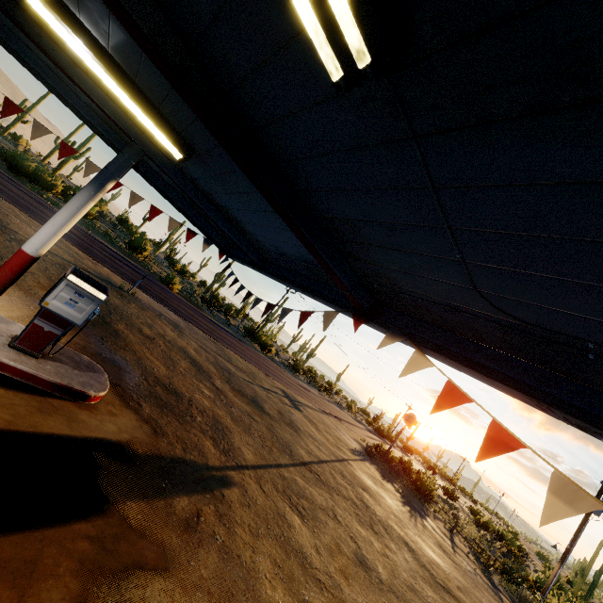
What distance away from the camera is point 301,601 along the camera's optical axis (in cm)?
497

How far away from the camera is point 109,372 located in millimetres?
7031

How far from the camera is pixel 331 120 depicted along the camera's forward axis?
1888 mm

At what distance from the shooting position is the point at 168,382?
8672mm

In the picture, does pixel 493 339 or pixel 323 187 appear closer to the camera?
pixel 323 187

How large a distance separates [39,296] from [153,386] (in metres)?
3.59

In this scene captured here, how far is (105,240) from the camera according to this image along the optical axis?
23.4m

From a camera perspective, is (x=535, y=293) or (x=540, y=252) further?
(x=535, y=293)

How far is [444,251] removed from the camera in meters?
2.20

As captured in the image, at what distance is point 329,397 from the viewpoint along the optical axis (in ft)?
144

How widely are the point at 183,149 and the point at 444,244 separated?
3.61 metres

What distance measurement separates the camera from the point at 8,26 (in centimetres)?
545

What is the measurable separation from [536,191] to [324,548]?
27.3ft

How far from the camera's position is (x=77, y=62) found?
4434 mm

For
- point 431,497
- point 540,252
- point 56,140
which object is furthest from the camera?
point 56,140

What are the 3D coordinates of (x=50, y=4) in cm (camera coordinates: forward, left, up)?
(307, 255, 302)

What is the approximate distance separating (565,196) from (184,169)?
18.0 ft

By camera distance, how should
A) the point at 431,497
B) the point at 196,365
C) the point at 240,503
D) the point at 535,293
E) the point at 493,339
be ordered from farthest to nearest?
the point at 431,497 → the point at 196,365 → the point at 240,503 → the point at 493,339 → the point at 535,293

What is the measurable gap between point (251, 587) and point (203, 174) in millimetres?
6335

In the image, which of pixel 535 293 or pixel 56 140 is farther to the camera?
pixel 56 140

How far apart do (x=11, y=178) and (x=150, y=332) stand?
621 inches

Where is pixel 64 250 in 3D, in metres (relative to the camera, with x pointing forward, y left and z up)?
(12.16, 9.56, 2.07)

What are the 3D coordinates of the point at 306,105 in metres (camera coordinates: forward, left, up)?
(1.93, -0.03, 1.25)
